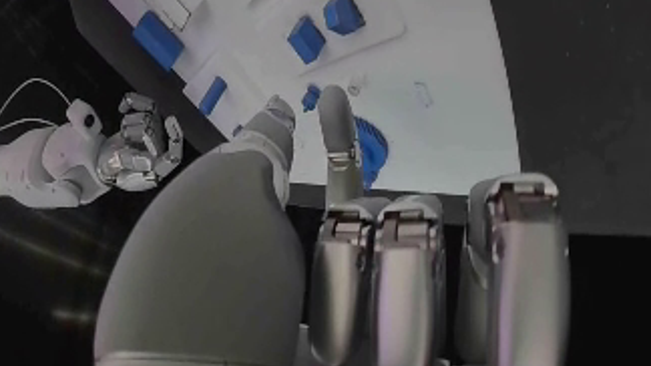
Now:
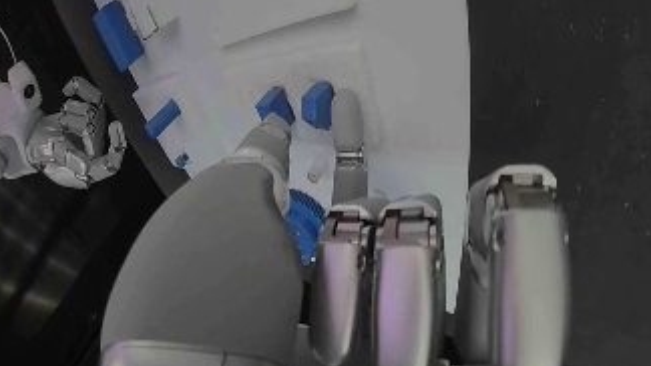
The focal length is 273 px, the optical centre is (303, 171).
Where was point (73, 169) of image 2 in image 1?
[141, 171]
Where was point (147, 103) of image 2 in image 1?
[195, 91]
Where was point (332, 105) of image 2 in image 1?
[351, 6]
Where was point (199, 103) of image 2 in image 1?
[241, 68]
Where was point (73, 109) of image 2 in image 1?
[131, 121]
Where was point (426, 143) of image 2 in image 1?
[448, 13]
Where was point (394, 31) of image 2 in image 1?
out of view
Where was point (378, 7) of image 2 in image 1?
out of view
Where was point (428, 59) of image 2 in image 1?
out of view
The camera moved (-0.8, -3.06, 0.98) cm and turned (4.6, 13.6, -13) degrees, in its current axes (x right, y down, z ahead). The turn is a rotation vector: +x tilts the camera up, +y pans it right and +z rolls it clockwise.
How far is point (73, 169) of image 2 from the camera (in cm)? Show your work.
Match in image 1: (141, 171)
Lens distortion: too large to triangulate
Depth: about 24.6 cm
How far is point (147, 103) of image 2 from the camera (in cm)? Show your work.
Match in image 1: (195, 91)
Lens distortion: too large to triangulate
Depth: about 29.9 cm
